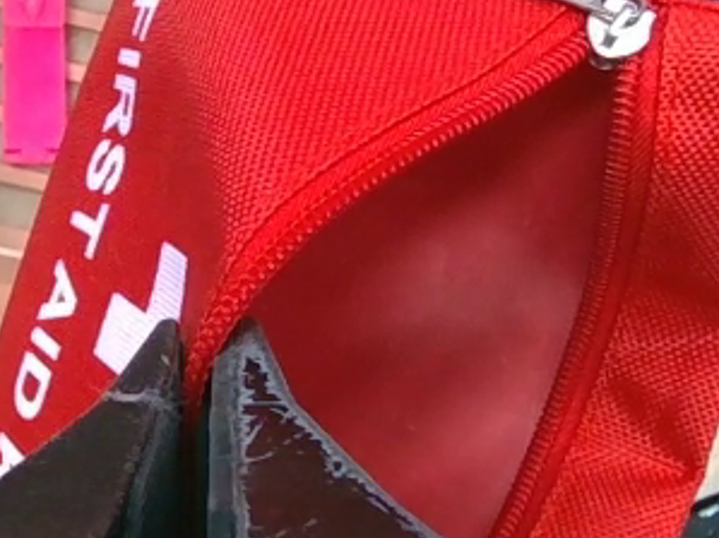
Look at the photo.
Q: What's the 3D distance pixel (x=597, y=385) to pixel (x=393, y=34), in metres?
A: 0.071 m
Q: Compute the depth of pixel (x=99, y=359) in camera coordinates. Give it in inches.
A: 6.6 in
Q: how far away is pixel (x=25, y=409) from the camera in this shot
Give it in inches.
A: 7.0 in
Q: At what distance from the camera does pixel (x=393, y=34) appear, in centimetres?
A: 15.3 cm
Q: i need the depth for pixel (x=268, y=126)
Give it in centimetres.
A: 14.2 cm
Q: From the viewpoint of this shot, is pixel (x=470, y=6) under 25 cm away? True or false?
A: True
